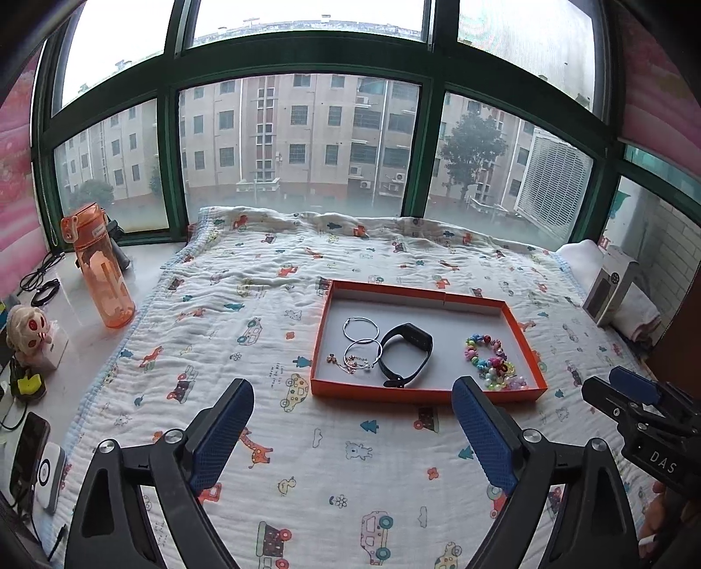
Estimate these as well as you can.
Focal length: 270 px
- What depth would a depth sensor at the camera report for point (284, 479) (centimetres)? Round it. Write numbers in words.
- Twenty-one centimetres
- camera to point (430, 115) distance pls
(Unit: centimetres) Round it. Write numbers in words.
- Forty-six centimetres
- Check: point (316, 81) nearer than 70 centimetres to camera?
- Yes
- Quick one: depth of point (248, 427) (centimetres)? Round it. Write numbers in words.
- Twenty-five centimetres
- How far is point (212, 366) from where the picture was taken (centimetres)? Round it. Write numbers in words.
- Thirty centimetres
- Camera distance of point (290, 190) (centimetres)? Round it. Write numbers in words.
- Fifty-nine centimetres
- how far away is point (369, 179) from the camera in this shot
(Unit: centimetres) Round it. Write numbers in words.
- Fifty-nine centimetres
